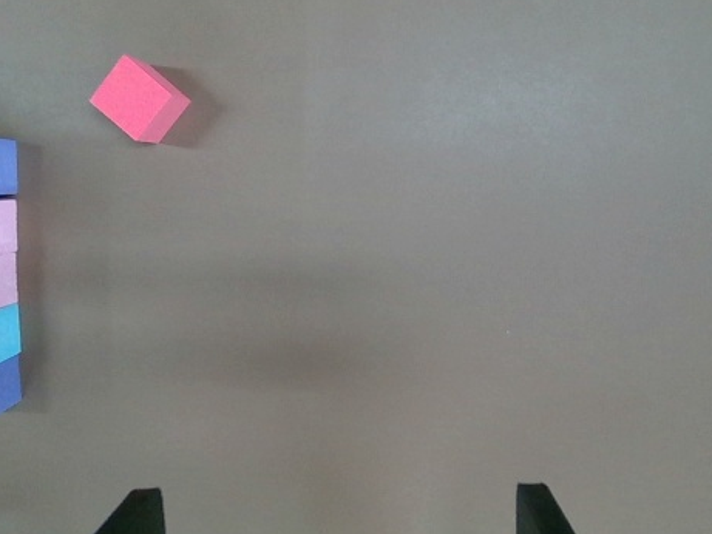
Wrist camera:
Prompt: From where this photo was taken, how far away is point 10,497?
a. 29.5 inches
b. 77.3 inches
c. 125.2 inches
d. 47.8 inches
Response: a

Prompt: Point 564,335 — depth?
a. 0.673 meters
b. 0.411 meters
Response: a

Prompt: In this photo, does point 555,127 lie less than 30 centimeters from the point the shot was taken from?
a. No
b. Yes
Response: a

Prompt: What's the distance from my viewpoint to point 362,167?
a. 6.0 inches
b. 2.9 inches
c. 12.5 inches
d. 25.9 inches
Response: d

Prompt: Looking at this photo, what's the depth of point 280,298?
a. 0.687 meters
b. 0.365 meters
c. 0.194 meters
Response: a

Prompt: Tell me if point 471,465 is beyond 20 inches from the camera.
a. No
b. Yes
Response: b

